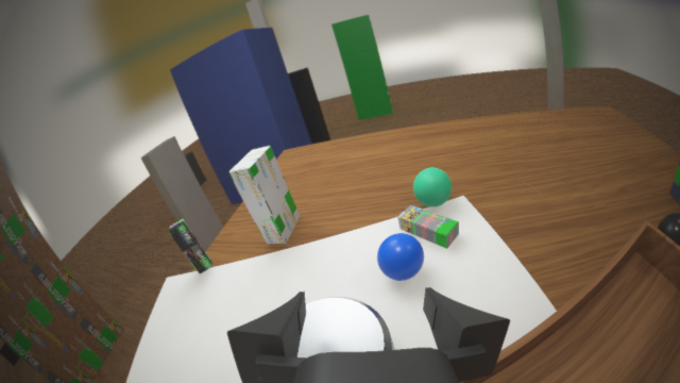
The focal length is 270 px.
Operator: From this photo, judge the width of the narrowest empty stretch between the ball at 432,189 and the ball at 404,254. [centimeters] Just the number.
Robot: 6.1
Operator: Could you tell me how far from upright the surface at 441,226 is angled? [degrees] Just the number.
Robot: 89
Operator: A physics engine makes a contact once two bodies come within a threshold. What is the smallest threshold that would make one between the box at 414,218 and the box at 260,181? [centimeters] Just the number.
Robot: 13.0
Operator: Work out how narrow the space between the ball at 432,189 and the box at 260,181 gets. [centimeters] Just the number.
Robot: 14.7
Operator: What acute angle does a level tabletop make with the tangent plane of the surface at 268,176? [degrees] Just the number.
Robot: 90
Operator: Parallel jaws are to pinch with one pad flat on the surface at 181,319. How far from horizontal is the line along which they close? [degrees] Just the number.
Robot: 90
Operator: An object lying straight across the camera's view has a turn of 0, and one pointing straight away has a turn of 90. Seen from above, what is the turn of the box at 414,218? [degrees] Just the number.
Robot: 49
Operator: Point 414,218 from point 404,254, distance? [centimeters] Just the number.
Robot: 6.6
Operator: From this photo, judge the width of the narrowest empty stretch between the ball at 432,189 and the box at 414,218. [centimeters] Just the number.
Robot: 1.1
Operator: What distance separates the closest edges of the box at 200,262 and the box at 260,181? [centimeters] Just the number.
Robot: 7.7
